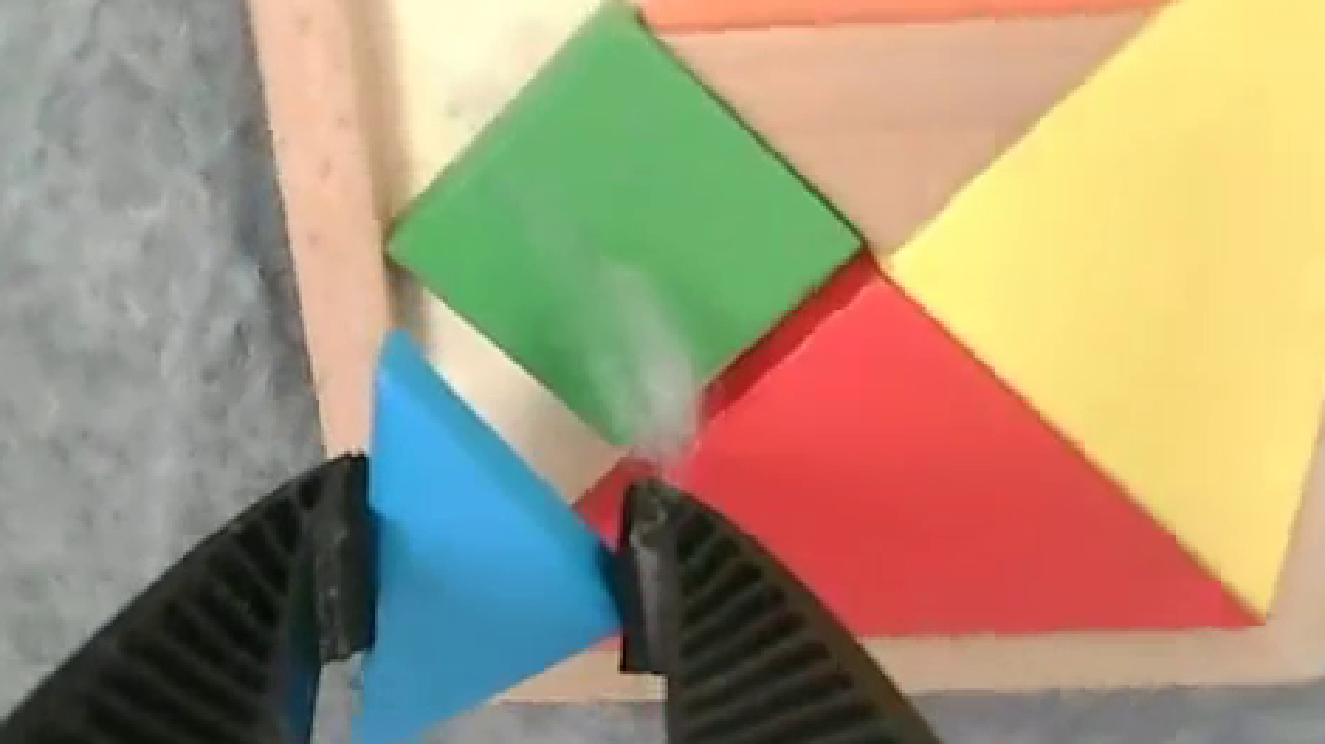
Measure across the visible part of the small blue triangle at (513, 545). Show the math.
Actual size: about 2.3 cm
Edges: (377, 543), (605, 548)
Size in the image = sqrt((605 - 377)^2 + (548 - 543)^2) = 228 px
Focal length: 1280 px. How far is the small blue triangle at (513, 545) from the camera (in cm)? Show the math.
Depth = focal length * actual size / size in the image = 1280 * 2.3 / 228 = 12.9 cm
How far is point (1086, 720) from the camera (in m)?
0.180
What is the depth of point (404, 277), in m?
0.144
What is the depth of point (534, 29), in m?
0.133
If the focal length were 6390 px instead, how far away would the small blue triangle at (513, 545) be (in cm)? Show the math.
Depth = focal length * actual size / size in the image = 6390 * 2.3 / 228 = 64.5 cm
